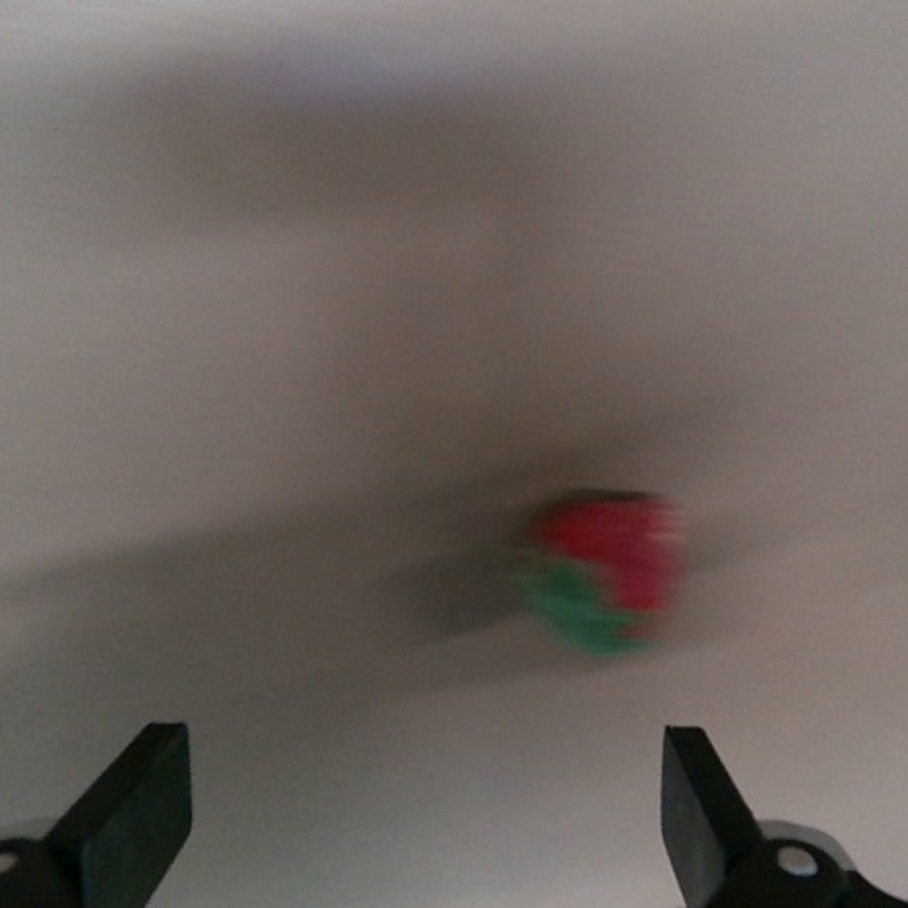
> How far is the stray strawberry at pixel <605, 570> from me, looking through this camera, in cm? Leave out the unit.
17.4
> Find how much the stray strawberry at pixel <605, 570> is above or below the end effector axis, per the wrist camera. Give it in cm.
up: 3.3
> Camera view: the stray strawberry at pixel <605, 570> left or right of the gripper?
right
